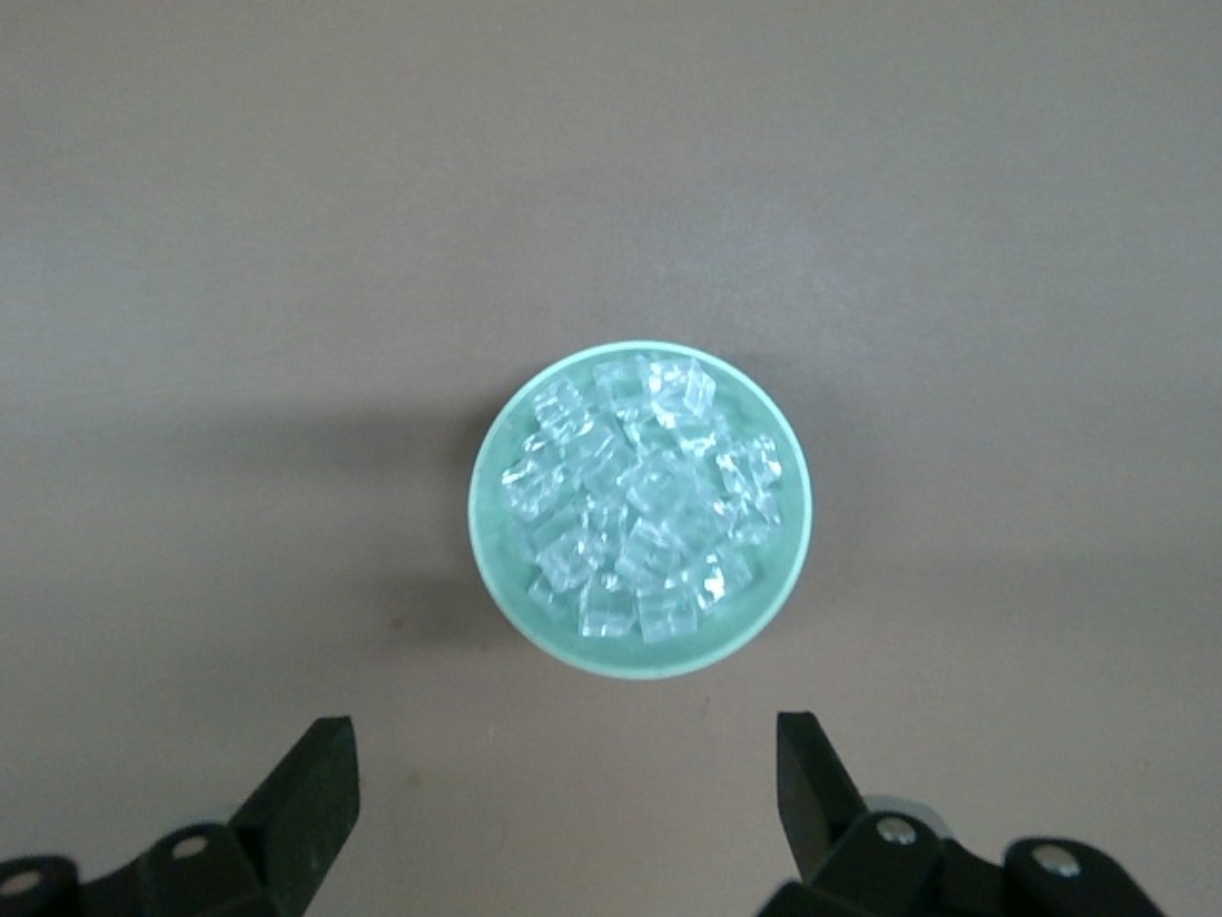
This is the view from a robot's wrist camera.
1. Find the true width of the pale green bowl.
13.2 centimeters.
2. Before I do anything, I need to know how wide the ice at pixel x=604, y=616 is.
2.1 centimeters.
